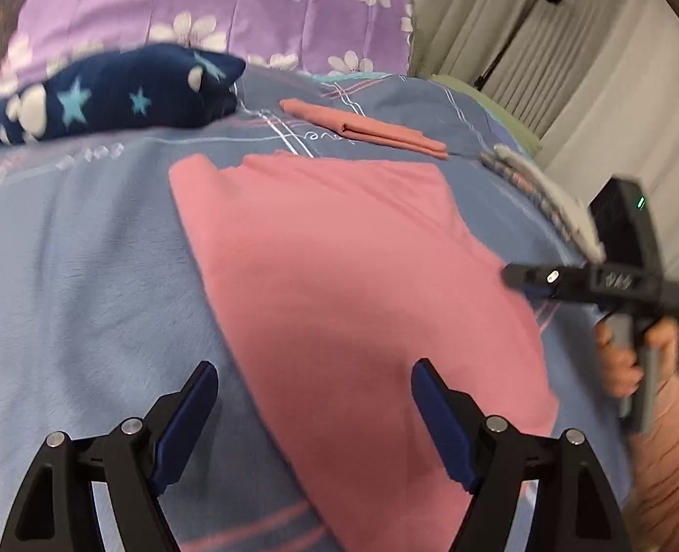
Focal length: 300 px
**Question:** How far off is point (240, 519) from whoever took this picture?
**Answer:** about 8.0 cm

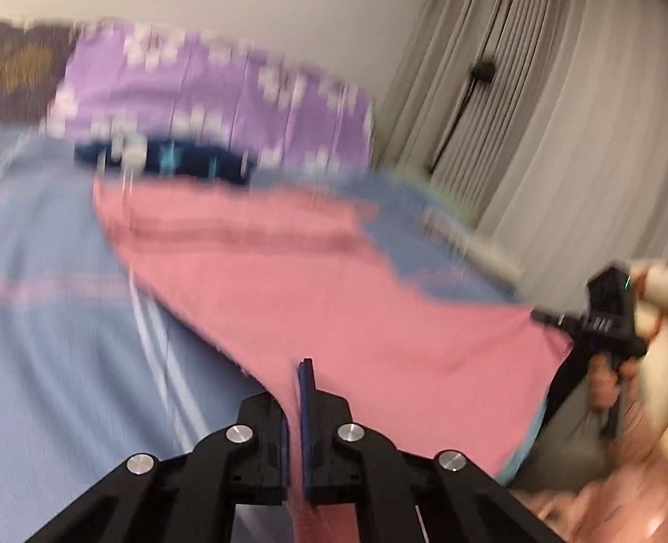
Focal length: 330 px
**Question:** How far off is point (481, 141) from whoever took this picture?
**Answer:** about 138.8 cm

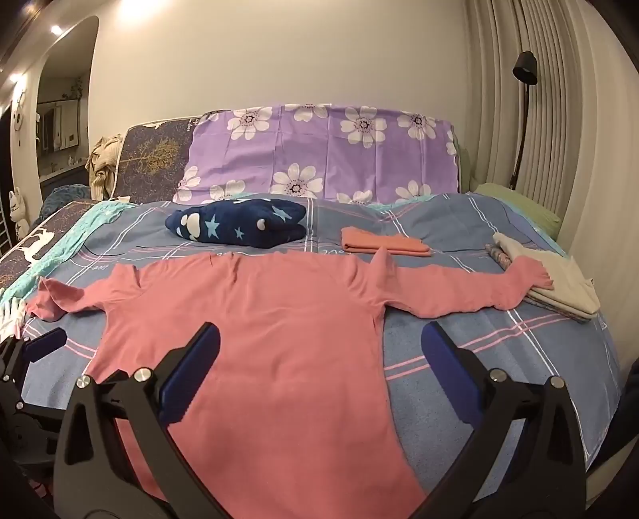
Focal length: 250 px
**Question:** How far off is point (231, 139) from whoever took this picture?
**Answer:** about 109.3 cm

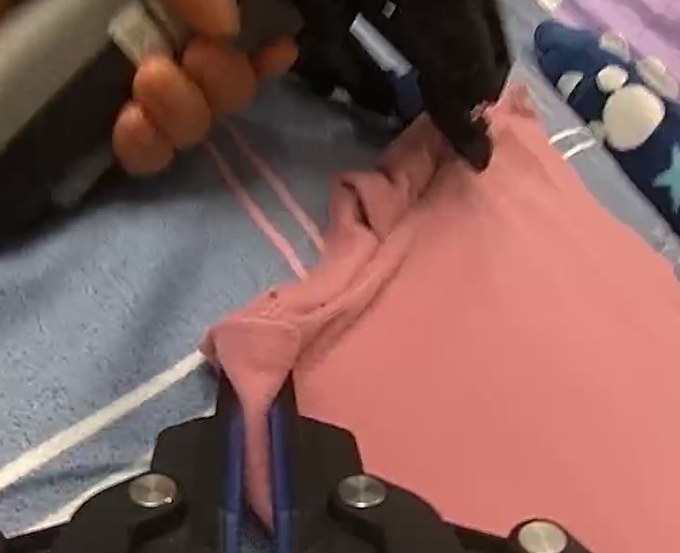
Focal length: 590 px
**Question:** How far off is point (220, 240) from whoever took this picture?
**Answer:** about 15.1 cm

